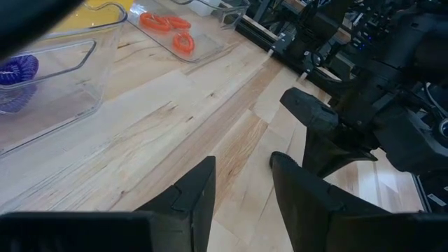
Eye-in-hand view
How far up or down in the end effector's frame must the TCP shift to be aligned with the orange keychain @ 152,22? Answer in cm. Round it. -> up: 10
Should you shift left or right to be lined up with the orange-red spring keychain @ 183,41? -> left
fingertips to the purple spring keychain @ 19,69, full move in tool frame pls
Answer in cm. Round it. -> left: 21, up: 3, forward: 13
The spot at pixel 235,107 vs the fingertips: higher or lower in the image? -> higher
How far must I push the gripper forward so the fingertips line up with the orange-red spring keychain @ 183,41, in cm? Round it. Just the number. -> 37
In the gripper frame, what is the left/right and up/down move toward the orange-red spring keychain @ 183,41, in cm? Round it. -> left: 9, up: 6
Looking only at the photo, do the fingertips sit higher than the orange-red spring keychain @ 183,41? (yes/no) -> no
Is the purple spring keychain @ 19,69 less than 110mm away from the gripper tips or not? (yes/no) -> no
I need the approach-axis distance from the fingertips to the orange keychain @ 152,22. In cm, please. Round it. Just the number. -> 39
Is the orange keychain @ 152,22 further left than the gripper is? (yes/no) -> yes
